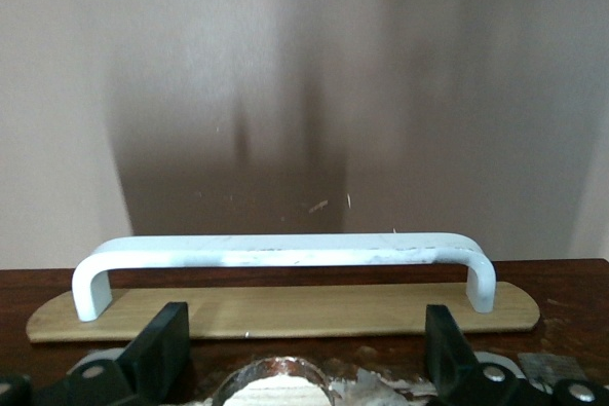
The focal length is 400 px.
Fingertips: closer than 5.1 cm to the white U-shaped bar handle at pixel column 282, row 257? yes
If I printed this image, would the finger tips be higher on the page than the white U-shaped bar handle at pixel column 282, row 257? no
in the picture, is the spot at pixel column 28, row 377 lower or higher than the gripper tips lower
